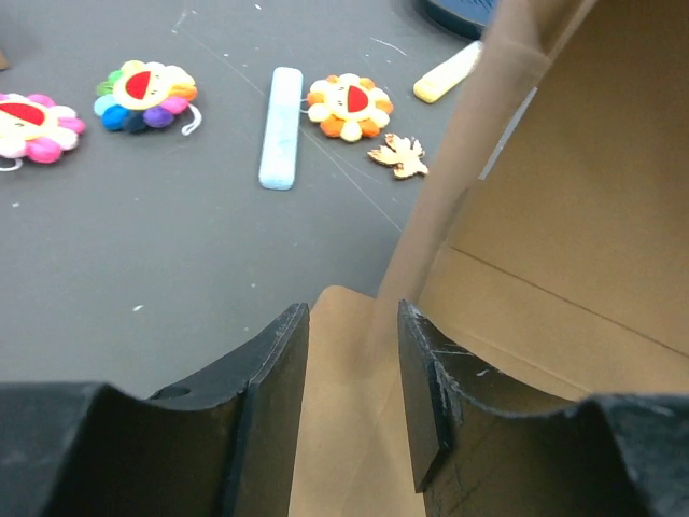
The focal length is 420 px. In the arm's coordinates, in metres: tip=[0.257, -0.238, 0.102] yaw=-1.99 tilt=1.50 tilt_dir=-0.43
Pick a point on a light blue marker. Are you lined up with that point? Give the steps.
Light blue marker: at (278, 156)
Going straight down, the gripper lands at: (325, 392)
Offset right in the picture: about -0.041 m
Offset up in the picture: about 0.154 m
Picture right, in the arm's axes = (cos(yaw), sin(yaw)) = (cos(-1.99), sin(-1.99)) = (-0.407, -0.913)
Picture up, in the arm's axes = (-sin(yaw), cos(yaw)) = (0.913, -0.407)
Move = offset right * picture right + offset up * picture up = -0.041 * (-0.407, -0.913) + 0.154 * (0.913, -0.407) = (0.157, -0.025) m
New position = tip + move = (0.257, -0.238) + (0.157, -0.025) = (0.414, -0.263) m
Length of the move = sqrt(0.157^2 + (-0.025)^2) = 0.159 m
Lined up (within 0.02 m)? 0.159 >= 0.02, so no
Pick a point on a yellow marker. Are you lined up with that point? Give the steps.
Yellow marker: at (450, 72)
Going straight down, the gripper lands at: (325, 392)
Offset right in the picture: about 0.100 m
Offset up in the picture: about 0.290 m
Picture right, in the arm's axes = (cos(yaw), sin(yaw)) = (cos(-1.99), sin(-1.99)) = (-0.407, -0.913)
Picture up, in the arm's axes = (-sin(yaw), cos(yaw)) = (0.913, -0.407)
Move = offset right * picture right + offset up * picture up = 0.100 * (-0.407, -0.913) + 0.290 * (0.913, -0.407) = (0.224, -0.209) m
New position = tip + move = (0.257, -0.238) + (0.224, -0.209) = (0.481, -0.447) m
Length of the move = sqrt(0.224^2 + (-0.209)^2) = 0.306 m
Lined up (within 0.02 m)? 0.306 >= 0.02, so no
